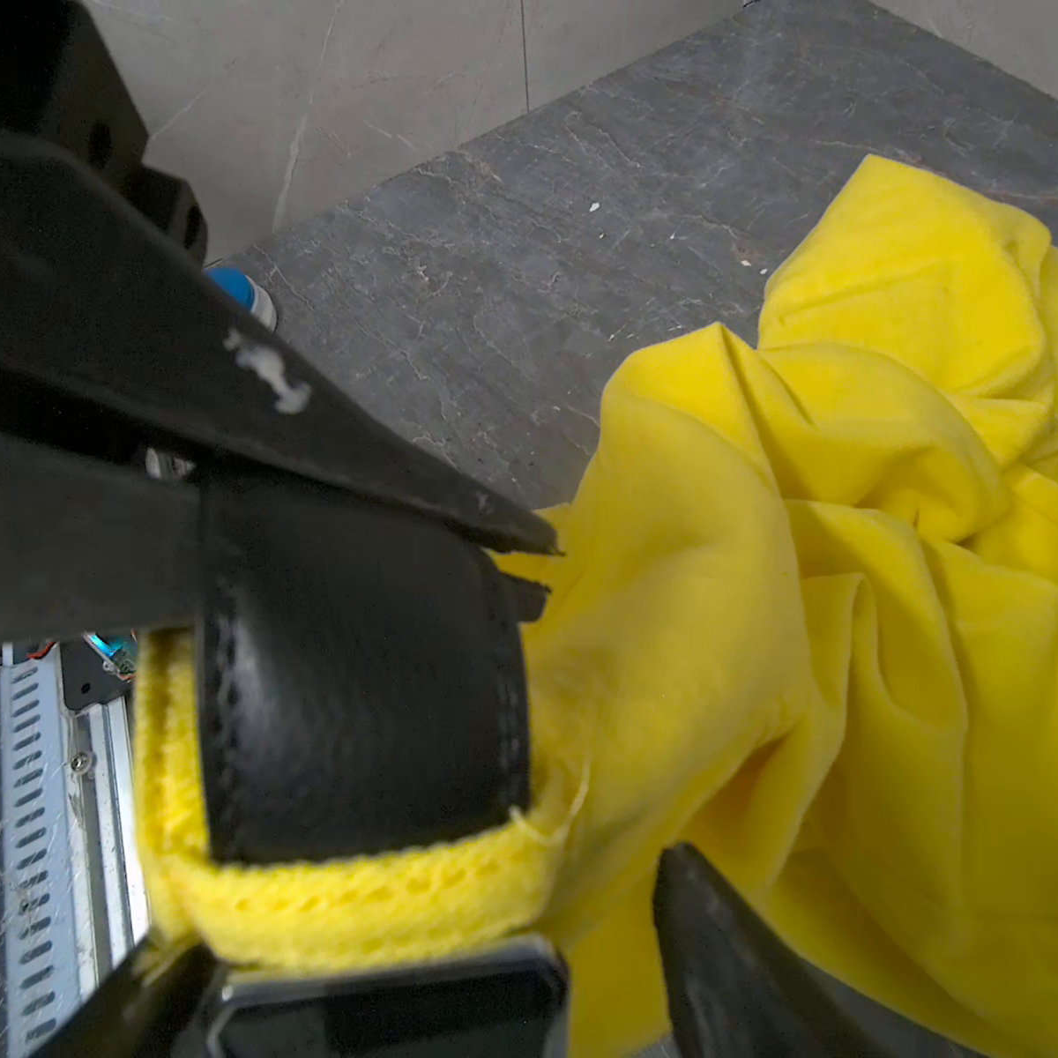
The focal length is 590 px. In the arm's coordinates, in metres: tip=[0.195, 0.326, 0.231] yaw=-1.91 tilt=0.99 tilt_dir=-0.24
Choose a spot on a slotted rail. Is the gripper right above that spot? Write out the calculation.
Slotted rail: pixel (54, 826)
Where the gripper would land: (471, 867)
Gap right in the picture ≈ -0.272 m
Gap up in the picture ≈ 0.027 m
Picture right, in the arm's axes = (cos(yaw), sin(yaw)) = (cos(-1.91), sin(-1.91)) = (-0.333, -0.943)
Picture up, in the arm's axes = (-sin(yaw), cos(yaw)) = (0.943, -0.333)
Move = gap right × picture right + gap up × picture up = -0.272 × (-0.333, -0.943) + 0.027 × (0.943, -0.333) = (0.116, 0.248) m
Goal = tip + move = (0.195, 0.326) + (0.116, 0.248) = (0.311, 0.574) m
Distance to move = √(0.116² + 0.248²) = 0.274 m
Lined up (within 0.02 m)? 0.274 ≥ 0.02, so no
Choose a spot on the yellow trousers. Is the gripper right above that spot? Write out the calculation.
Yellow trousers: pixel (887, 641)
Where the gripper would land: (471, 867)
Gap right in the picture ≈ 0.147 m
Gap up in the picture ≈ 0.080 m
Picture right, in the arm's axes = (cos(yaw), sin(yaw)) = (cos(-1.91), sin(-1.91)) = (-0.333, -0.943)
Picture up, in the arm's axes = (-sin(yaw), cos(yaw)) = (0.943, -0.333)
Move = gap right × picture right + gap up × picture up = 0.147 × (-0.333, -0.943) + 0.080 × (0.943, -0.333) = (0.026, -0.165) m
Goal = tip + move = (0.195, 0.326) + (0.026, -0.165) = (0.221, 0.161) m
Distance to move = √(0.026² + (-0.165)²) = 0.167 m
Lined up (within 0.02 m)? 0.167 ≥ 0.02, so no
